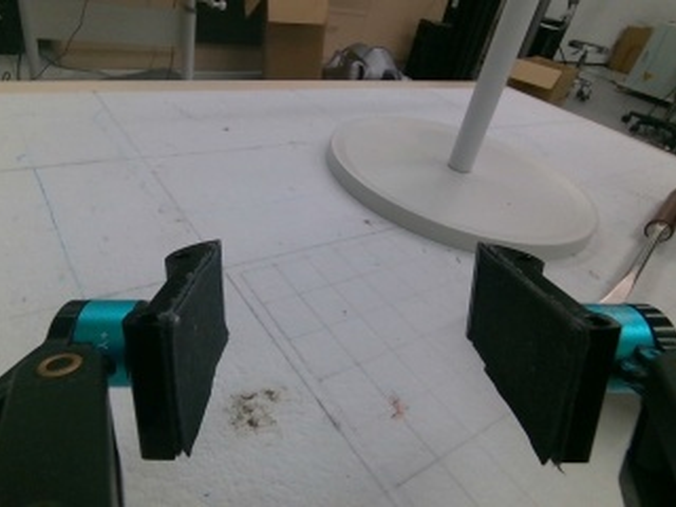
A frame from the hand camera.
* **foreground pick, the spot at (584, 30) vs the spot at (260, 49):** spot at (260, 49)
* **the spot at (144, 290) depth (from camera) (inches):** 8.0
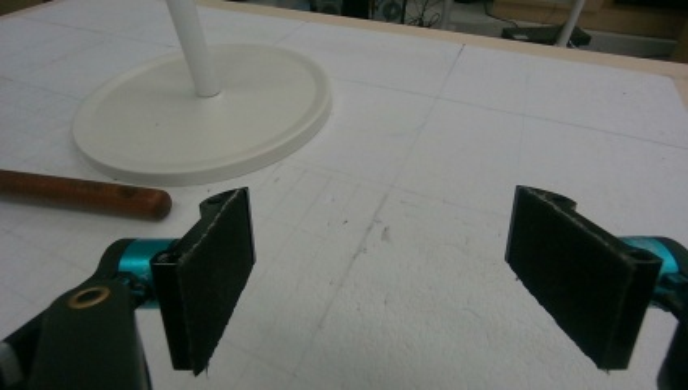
* **foreground pick, the spot at (77, 213) vs the spot at (533, 275):** spot at (533, 275)
* **the spot at (623, 158) depth (from camera) (inches):** 9.8
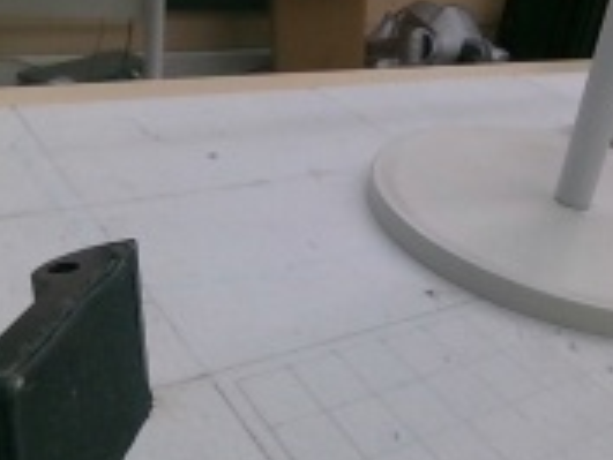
* **foreground pick, the spot at (289, 25) vs the spot at (77, 389):** spot at (77, 389)
* **the spot at (36, 191) depth (from camera) (inches):** 13.7
